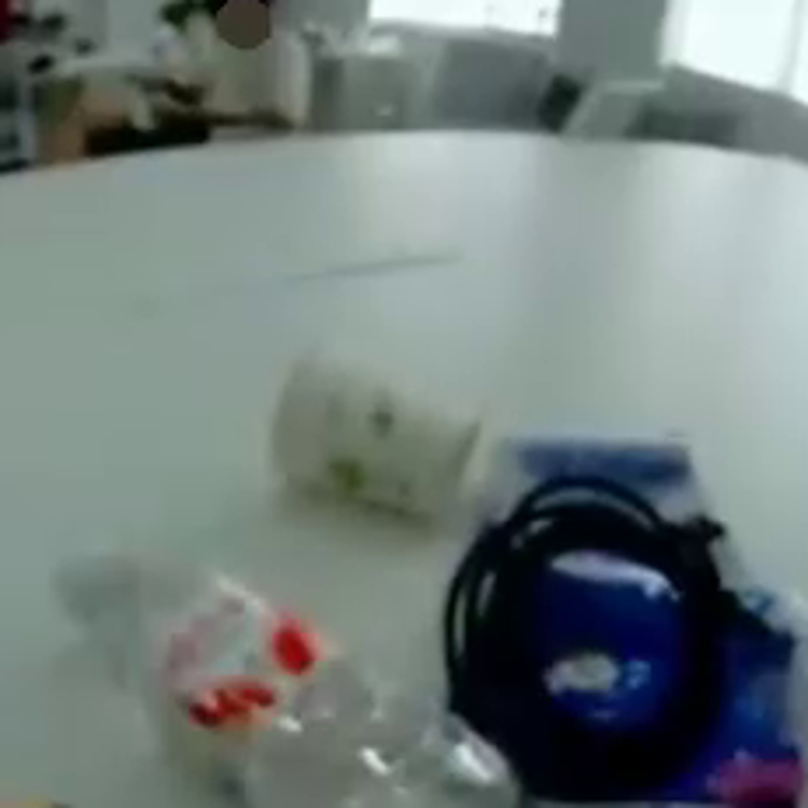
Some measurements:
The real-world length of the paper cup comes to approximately 8.6 cm.
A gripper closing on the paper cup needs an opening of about 5.4 cm.
